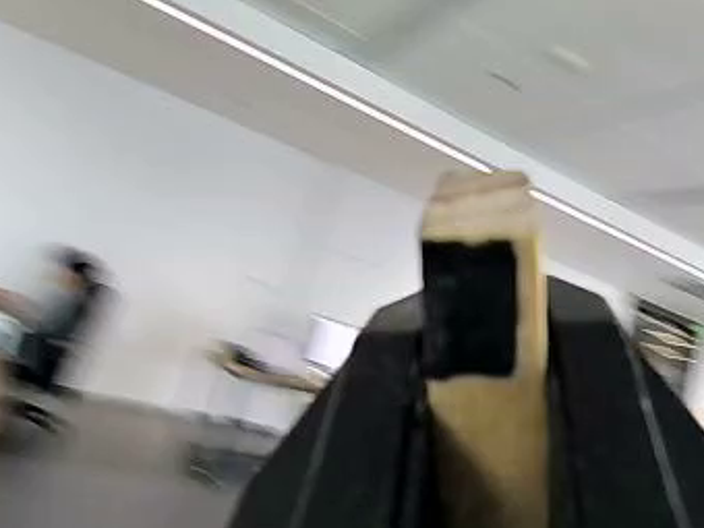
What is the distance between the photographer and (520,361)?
0.066 m

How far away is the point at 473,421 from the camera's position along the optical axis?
0.067m

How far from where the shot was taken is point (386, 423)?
63 millimetres

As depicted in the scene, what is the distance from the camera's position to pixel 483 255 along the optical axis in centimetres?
6.5

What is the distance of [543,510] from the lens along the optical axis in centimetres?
6.6

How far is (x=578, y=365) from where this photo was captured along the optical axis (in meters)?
0.064

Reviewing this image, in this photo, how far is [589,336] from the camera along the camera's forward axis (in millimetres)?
67
